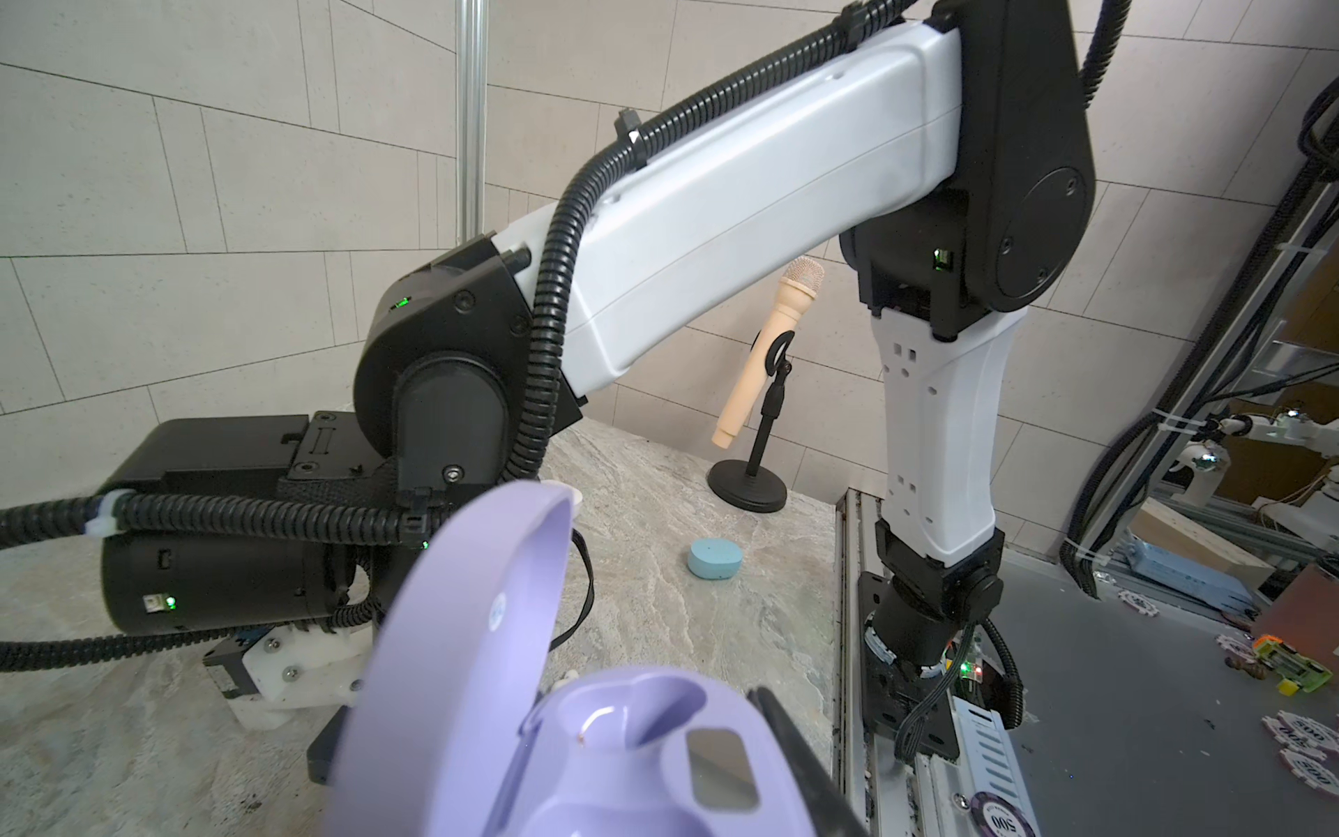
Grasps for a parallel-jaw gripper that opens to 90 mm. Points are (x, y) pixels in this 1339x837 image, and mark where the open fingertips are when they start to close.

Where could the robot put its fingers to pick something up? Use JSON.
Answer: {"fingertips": [[677, 559], [743, 561]]}

